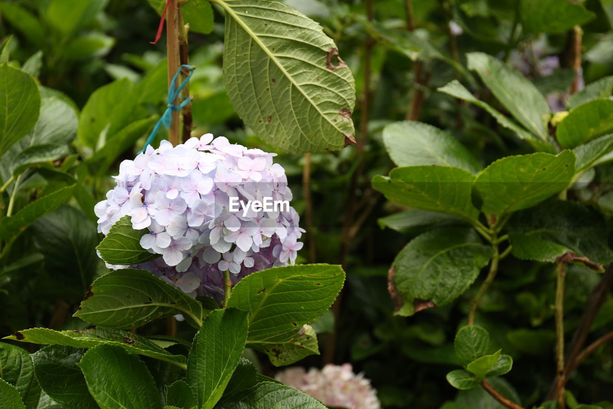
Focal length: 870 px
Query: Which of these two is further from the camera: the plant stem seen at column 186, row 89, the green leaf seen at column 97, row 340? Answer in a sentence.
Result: Checking the plant stem seen at column 186, row 89 against the green leaf seen at column 97, row 340, the farther from the camera turns out to be the plant stem.
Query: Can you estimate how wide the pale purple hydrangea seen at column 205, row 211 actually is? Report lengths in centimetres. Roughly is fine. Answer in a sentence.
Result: The pale purple hydrangea seen at column 205, row 211 measures 14 cm across.
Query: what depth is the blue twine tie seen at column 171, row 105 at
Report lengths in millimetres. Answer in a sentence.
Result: Relative to the camera, the blue twine tie seen at column 171, row 105 sits at a depth of 722 mm.
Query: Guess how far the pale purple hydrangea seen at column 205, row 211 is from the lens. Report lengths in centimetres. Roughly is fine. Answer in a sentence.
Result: The range from the camera to the pale purple hydrangea seen at column 205, row 211 is 62 cm.
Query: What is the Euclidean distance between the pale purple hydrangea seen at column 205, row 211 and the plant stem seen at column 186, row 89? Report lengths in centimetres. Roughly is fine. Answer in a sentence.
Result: From the pale purple hydrangea seen at column 205, row 211 to the plant stem seen at column 186, row 89 it is 16 cm.
